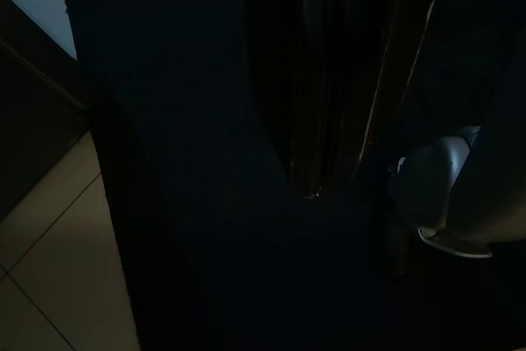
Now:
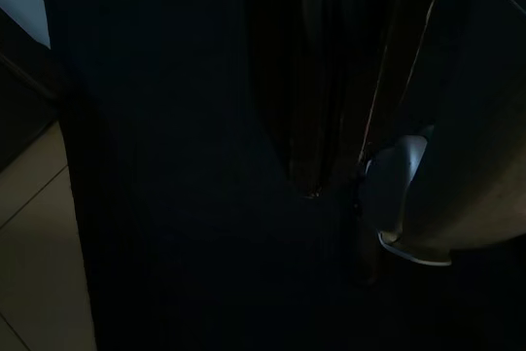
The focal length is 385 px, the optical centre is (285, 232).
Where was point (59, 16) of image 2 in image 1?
[84, 28]
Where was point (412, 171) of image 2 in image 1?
[456, 170]
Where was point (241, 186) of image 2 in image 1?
[270, 186]
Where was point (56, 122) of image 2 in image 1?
[88, 132]
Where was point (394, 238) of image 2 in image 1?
[433, 233]
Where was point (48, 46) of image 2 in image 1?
[75, 57]
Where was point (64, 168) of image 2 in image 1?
[98, 176]
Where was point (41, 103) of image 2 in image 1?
[73, 115]
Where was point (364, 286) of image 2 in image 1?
[395, 278]
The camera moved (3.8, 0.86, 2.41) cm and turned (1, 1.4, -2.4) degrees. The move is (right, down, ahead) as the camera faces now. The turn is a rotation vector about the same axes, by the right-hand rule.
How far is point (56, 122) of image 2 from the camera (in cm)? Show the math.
In image 1: (88, 132)
Lens distortion: small
With the camera's turn undone = (88, 132) rotated by (-1, -1.4, 2.4) degrees = (81, 130)
Shift in x = 81 - 56 = 25 px
Pixels from centre = 81 - 285 = -204 px
Depth = (focal length * move right - pixels from centre * move ahead) / shift = (385 * 3.8 - (-204) * 2.41) / 25 = (1463 - (-491.64)) / 25 = 1954.64 / 25 = 78.2 cm
